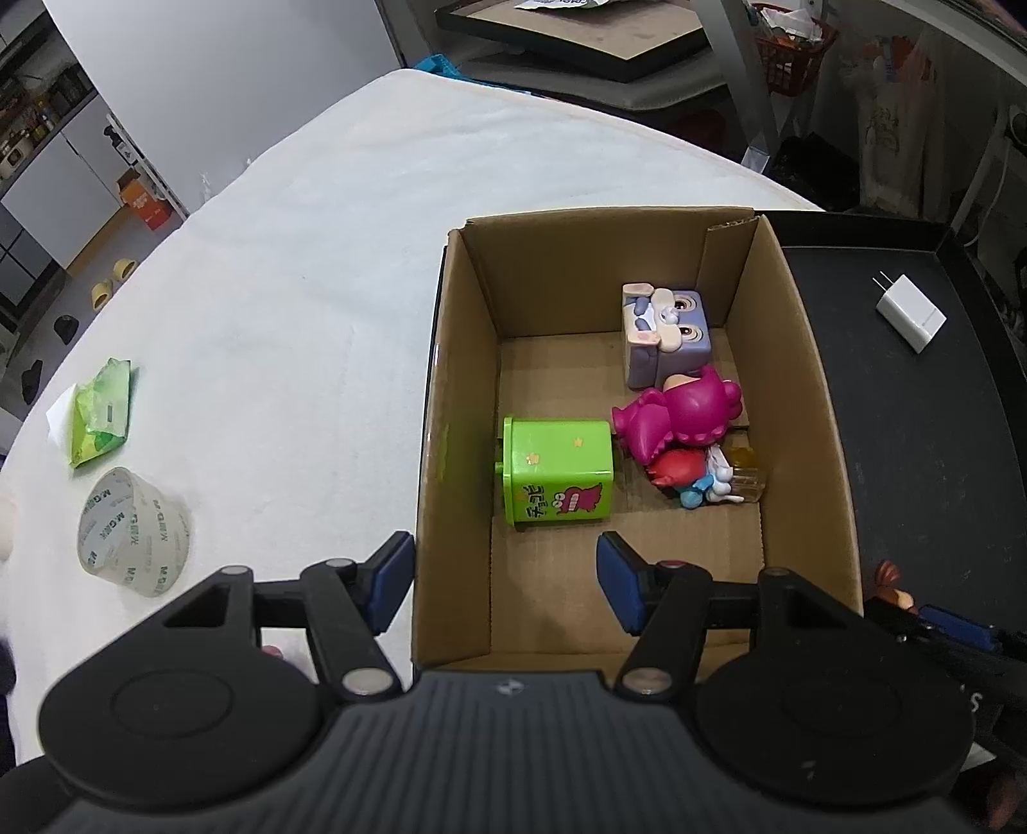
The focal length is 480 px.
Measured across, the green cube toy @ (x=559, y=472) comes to 5 cm.
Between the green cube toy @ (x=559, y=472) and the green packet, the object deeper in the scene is the green packet.
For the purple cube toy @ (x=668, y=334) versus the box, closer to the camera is the box.
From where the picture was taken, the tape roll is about 24 cm away.
